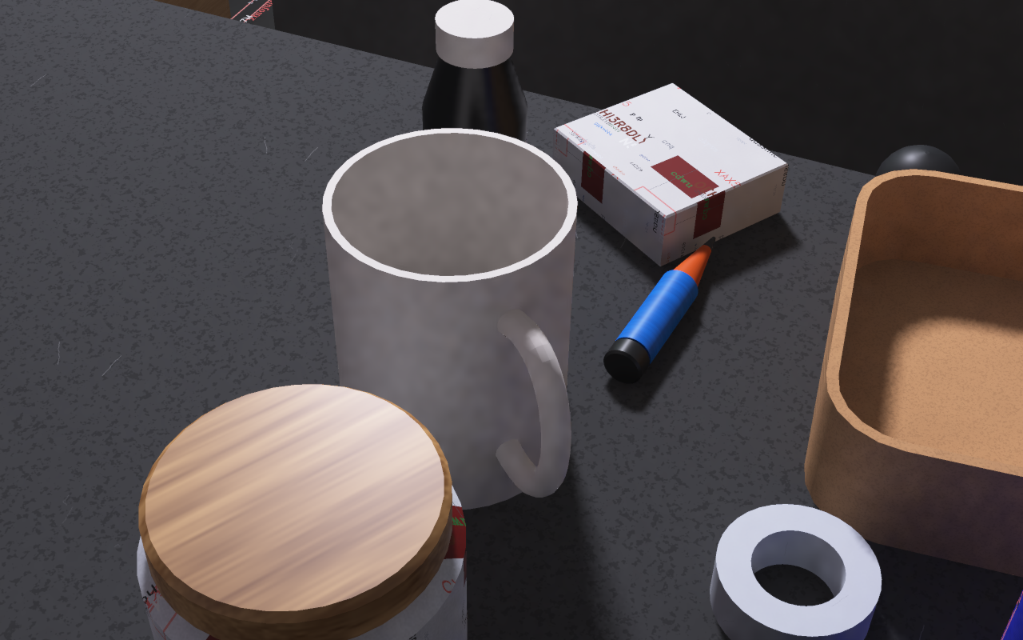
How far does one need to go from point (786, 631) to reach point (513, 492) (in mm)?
116

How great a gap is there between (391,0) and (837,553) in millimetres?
766

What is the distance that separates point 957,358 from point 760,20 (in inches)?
19.35

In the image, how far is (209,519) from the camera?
334 millimetres

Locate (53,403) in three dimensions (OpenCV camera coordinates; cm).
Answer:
(-18.3, 3.3, 53.4)

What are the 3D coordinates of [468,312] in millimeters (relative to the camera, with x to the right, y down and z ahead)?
(-14, -2, 431)

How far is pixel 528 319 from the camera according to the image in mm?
431

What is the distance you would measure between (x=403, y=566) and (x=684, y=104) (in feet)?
1.251

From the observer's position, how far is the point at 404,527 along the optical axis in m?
0.333

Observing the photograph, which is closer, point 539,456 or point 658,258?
point 539,456

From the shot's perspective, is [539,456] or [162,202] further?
[162,202]

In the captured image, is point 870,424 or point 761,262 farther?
point 761,262

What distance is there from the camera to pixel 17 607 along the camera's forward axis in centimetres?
46.1

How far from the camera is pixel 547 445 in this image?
0.434 metres

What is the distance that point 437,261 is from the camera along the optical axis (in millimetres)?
523

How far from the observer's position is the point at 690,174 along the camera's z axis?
60.7cm

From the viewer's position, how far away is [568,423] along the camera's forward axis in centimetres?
43.1
